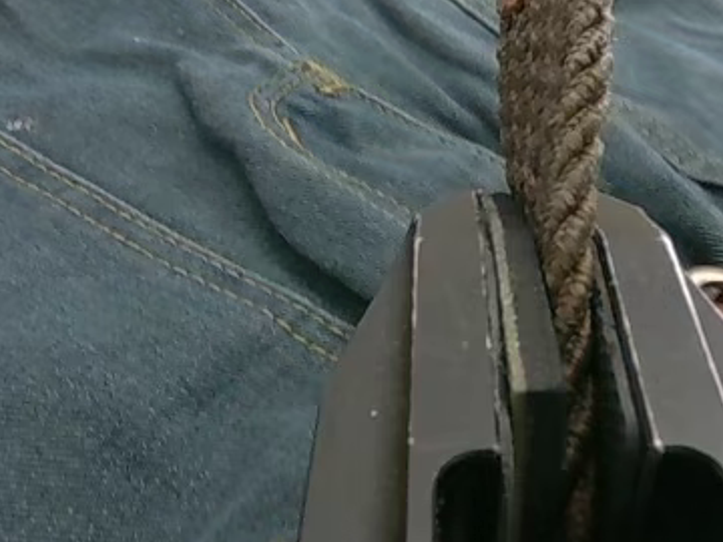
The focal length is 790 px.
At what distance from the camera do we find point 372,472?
0.193 ft

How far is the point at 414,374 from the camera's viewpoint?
0.062 meters

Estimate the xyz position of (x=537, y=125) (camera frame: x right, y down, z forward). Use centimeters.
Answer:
(1.7, -1.5, 7.8)

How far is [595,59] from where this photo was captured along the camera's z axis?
7.2 centimetres

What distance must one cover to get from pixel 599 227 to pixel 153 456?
111 mm

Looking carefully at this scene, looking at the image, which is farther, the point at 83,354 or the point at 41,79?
the point at 41,79

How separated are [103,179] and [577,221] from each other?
17.0 centimetres

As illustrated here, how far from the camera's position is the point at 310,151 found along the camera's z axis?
22.0 cm

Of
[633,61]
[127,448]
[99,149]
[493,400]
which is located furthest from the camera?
[633,61]

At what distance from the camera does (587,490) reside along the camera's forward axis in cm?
6.5

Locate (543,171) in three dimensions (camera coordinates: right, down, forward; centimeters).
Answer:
(1.7, -0.9, 7.2)

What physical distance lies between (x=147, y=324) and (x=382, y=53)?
0.454 feet

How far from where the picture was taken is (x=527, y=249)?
72 millimetres

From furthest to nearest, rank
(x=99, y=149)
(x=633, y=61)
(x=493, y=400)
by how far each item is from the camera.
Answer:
1. (x=633, y=61)
2. (x=99, y=149)
3. (x=493, y=400)

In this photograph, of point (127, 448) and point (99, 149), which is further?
point (99, 149)

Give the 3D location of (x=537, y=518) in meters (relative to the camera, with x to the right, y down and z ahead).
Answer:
(0.014, 0.020, 0.064)

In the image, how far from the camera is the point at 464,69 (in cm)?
26.7

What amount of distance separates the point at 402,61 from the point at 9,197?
0.131m

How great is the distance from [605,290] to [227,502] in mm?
102

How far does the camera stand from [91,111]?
0.233 meters

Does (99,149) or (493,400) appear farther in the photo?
(99,149)

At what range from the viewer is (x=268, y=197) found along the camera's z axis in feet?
0.677
